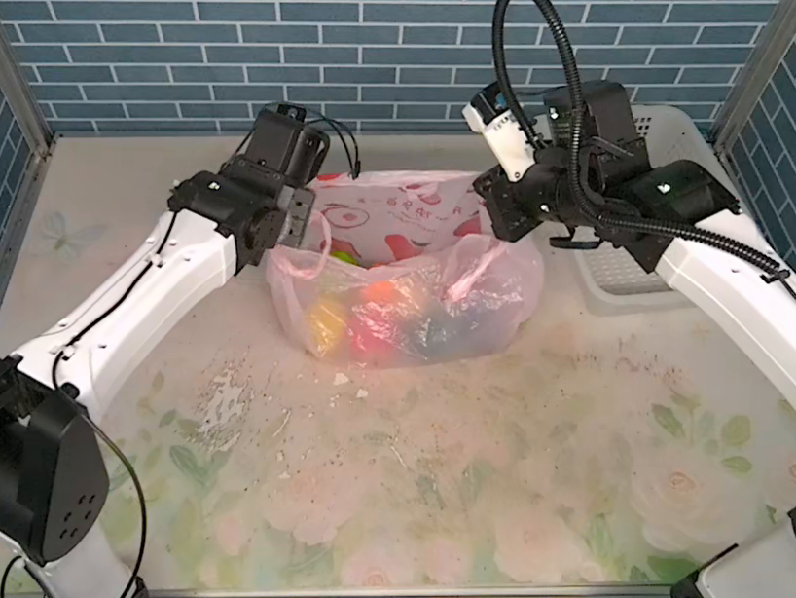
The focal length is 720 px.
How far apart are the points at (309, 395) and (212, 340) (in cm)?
15.7
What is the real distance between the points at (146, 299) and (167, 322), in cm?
3.7
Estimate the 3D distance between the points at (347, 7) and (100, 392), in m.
0.750
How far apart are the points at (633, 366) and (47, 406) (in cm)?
78.2
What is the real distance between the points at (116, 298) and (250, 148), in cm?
20.2
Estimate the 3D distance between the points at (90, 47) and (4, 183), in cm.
26.8
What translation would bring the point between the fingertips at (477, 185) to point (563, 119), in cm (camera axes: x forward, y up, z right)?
-19.6, 5.2, 4.0
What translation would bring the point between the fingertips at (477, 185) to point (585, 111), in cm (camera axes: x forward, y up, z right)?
-21.4, 5.6, 5.2
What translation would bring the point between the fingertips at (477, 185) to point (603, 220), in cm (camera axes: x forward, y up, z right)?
-25.2, -3.2, 5.4
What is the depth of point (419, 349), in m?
0.917
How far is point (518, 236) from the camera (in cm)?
70.6
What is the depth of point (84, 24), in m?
1.110
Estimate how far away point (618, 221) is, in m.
0.551
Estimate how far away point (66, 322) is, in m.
0.493
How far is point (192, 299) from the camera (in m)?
0.567
